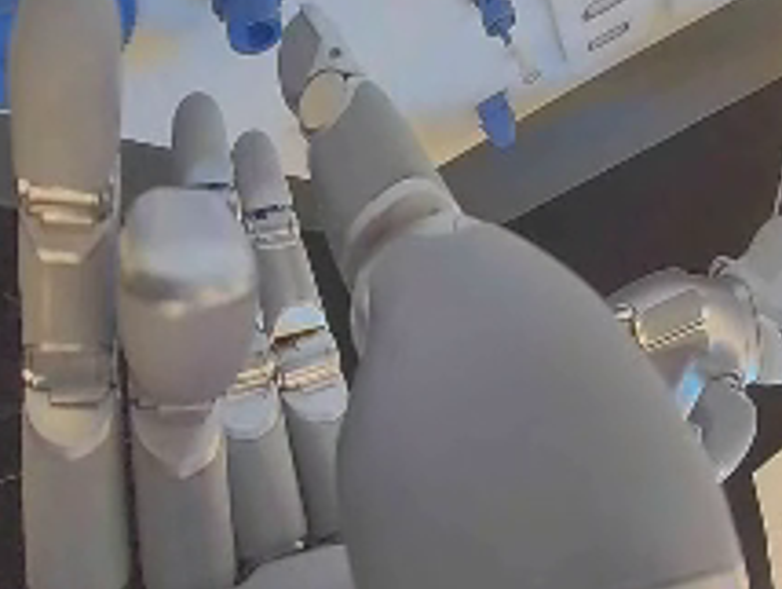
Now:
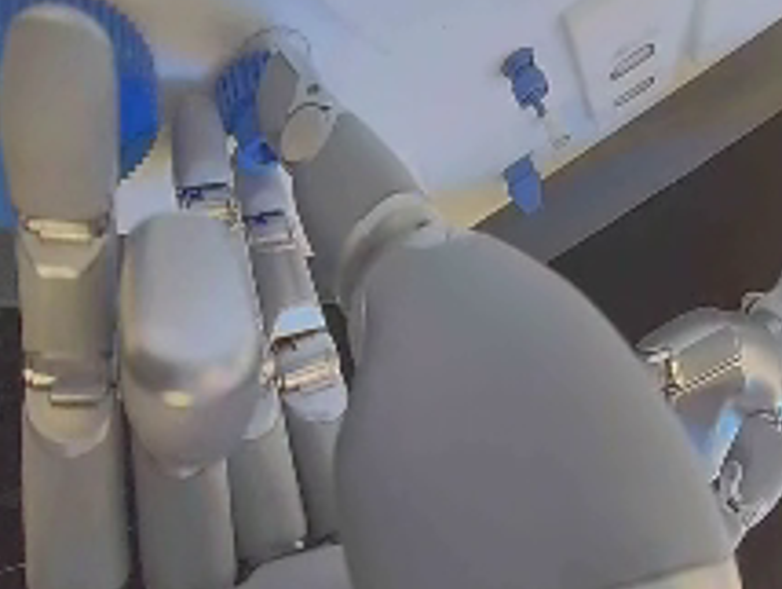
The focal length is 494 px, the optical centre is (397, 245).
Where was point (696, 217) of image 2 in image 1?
[676, 181]
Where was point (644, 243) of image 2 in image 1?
[623, 201]
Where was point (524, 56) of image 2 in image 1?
out of view
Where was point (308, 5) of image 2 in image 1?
out of view
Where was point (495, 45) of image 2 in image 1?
out of view
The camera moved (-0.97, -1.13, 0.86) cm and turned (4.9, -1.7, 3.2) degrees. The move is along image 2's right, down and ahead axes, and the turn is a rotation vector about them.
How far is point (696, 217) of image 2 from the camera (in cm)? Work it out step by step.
In image 1: (676, 181)
Lens distortion: too large to triangulate
Depth by eye ~ 70.4 cm
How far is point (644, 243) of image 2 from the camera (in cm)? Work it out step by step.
In image 1: (623, 201)
Lens distortion: too large to triangulate
Depth by eye ~ 72.6 cm
